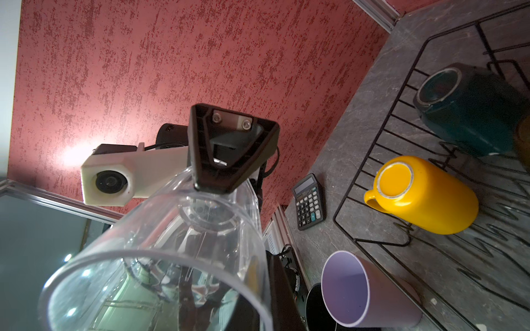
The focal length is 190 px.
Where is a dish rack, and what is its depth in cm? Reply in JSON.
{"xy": [392, 140], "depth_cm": 42.5}
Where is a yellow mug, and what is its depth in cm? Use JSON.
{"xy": [416, 192], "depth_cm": 22.7}
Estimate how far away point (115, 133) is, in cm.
62.5
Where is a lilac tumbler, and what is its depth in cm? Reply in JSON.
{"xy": [378, 302], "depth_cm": 23.3}
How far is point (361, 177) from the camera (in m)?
0.468
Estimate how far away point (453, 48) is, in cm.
37.8
